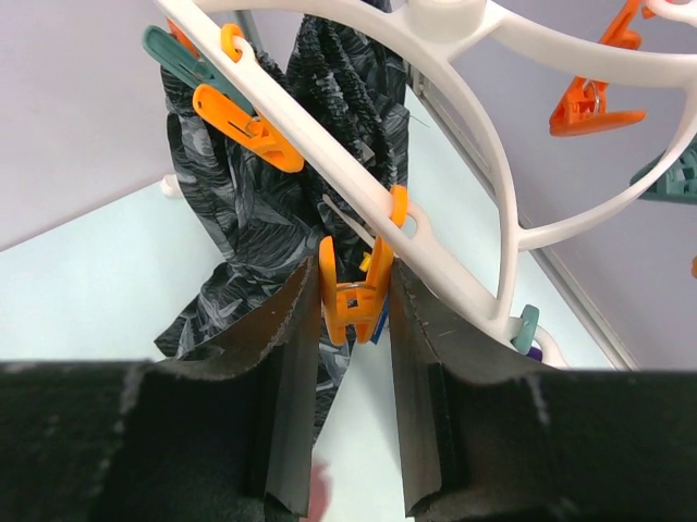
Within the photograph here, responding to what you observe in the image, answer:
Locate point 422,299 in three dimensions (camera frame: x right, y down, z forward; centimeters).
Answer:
(1.7, 0.9, 10.6)

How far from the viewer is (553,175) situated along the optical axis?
49.3 cm

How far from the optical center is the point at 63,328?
0.552 metres

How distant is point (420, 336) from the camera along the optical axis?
8.7 centimetres

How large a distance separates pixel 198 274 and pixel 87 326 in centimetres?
15.7

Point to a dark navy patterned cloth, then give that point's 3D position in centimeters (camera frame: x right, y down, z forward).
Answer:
(218, 207), at (-9.5, -4.0, 29.9)

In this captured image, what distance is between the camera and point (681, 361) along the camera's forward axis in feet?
1.463

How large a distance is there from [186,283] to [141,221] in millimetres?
125

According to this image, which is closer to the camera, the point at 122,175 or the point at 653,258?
the point at 653,258

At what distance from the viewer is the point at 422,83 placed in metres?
0.653

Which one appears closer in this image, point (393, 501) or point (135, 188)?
point (393, 501)

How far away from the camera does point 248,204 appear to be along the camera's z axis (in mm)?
304

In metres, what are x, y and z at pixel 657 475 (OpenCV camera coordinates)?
(0.024, 0.017, 0.034)

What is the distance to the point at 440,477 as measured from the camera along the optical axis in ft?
0.216

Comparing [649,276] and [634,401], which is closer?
[634,401]

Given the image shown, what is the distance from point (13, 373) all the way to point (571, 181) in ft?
1.714

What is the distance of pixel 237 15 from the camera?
16.31 inches

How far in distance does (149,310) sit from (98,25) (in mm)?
327

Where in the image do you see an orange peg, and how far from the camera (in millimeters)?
(351, 299), 147 millimeters
